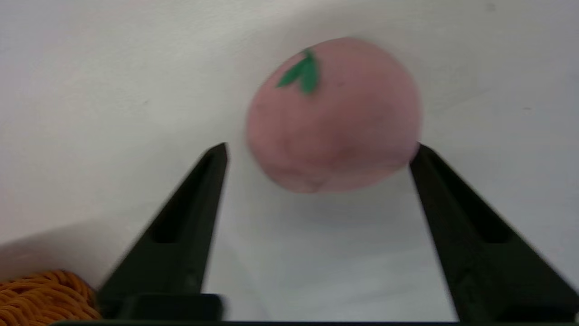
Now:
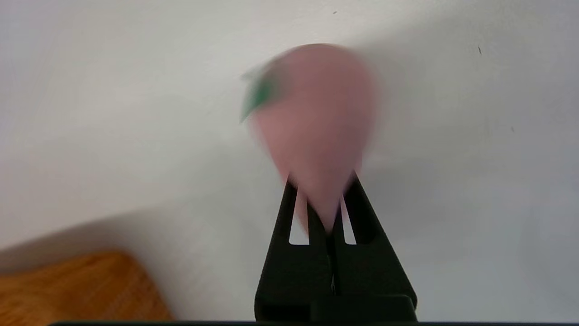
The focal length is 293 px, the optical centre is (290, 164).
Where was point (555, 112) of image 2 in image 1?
[561, 87]
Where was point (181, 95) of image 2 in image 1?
[111, 83]
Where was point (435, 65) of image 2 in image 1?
[424, 34]
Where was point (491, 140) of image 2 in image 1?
[488, 122]
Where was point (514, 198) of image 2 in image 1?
[512, 186]
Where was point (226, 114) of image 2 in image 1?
[172, 104]
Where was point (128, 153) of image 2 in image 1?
[54, 158]
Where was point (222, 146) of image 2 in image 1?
[171, 144]
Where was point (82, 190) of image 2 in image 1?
[2, 205]
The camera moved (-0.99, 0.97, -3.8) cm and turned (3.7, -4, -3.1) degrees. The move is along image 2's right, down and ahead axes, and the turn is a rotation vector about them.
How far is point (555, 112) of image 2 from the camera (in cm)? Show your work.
Match in image 1: (561, 87)
Lens distortion: small
Without the rotation = (561, 87) rotated by (-3.7, 4, 3.1) degrees = (601, 118)
Shift in x = 601 - 555 = 46 px
Pixels from centre = 601 - 290 = 311 px
Depth = (focal length * move right - pixels from centre * move ahead) / shift = (293 * (-0.99) - 311 * (-3.8)) / 46 = (-290.07 - (-1181.8)) / 46 = 891.73 / 46 = 19.4 cm
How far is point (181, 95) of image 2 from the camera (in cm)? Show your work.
Match in image 1: (111, 83)
Lens distortion: small
Without the rotation = (111, 83) rotated by (-3.7, 4, 3.1) degrees = (144, 97)
Shift in x = 144 - 181 = -37 px
Pixels from centre = 144 - 290 = -146 px
Depth = (focal length * move right - pixels from centre * move ahead) / shift = (293 * (-0.99) - (-146) * (-3.8)) / (-37) = (-290.07 - 554.8) / (-37) = -844.87 / (-37) = 22.8 cm
